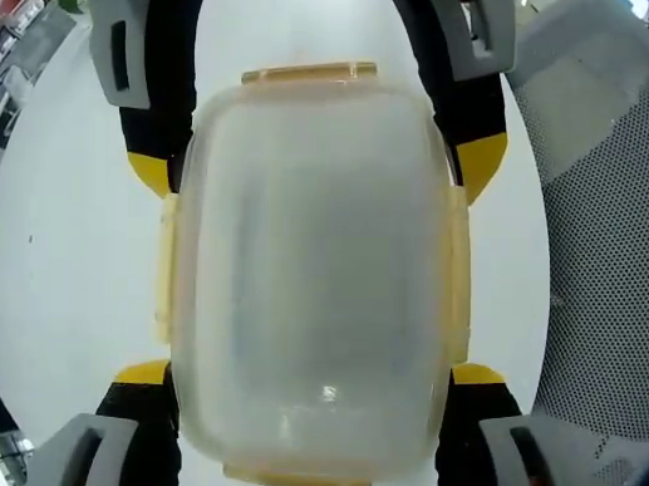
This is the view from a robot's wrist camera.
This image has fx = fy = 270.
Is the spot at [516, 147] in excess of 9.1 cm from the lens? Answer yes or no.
yes
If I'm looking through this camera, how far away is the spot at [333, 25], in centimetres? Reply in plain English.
Its depth is about 19 cm.
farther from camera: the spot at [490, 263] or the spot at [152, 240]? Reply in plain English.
The spot at [152, 240] lies farther out.
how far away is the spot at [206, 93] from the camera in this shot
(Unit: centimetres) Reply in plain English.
19 cm from the camera.
